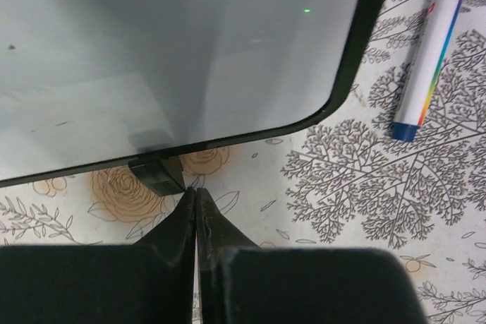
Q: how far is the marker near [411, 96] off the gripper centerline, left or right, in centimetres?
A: 8.9 cm right
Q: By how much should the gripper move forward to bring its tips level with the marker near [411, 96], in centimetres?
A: 1.9 cm
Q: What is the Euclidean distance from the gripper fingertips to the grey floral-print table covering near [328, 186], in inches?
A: 2.5 in
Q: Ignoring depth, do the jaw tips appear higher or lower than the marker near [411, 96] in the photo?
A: lower
